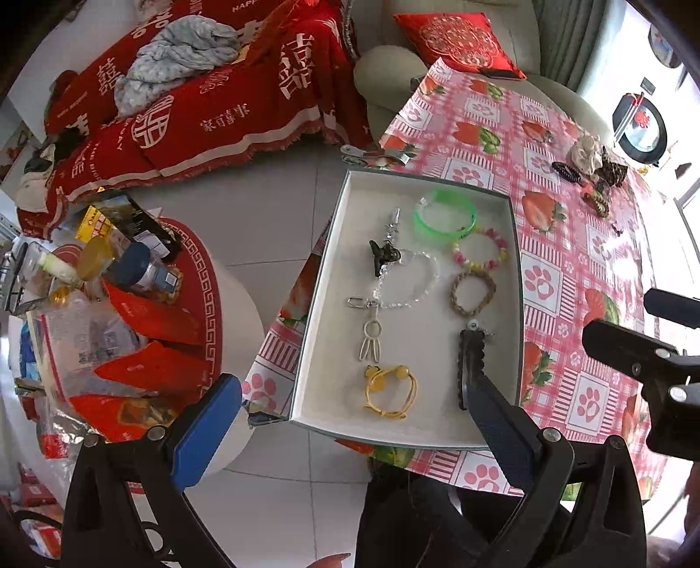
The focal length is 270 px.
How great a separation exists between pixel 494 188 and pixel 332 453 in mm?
785

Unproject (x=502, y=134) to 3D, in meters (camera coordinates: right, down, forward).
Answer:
(0.276, -0.303, 0.374)

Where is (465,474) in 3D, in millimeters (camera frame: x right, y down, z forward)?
(115, 180, 216)

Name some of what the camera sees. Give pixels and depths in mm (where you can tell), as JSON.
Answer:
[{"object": "grey cloth", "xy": [174, 52]}, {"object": "red throw", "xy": [183, 117], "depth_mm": 759}, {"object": "red cushion", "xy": [455, 39]}]

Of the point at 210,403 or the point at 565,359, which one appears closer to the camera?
the point at 210,403

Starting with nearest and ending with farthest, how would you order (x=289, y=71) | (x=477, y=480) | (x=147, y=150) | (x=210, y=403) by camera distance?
(x=210, y=403), (x=477, y=480), (x=289, y=71), (x=147, y=150)

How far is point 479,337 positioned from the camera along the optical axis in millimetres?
255

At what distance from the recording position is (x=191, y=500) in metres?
0.66

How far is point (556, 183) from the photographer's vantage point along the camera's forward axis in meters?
0.33

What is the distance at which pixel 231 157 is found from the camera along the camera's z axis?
0.98 m

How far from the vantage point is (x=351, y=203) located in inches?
12.69

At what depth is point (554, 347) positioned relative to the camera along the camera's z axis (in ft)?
0.83

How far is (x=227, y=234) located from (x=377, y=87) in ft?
2.53

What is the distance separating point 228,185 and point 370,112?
0.72m

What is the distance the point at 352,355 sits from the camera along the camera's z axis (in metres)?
0.26

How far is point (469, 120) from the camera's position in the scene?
38.8 centimetres

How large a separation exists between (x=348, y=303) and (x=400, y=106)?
644 mm

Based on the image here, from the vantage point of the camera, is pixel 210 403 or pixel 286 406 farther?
pixel 286 406
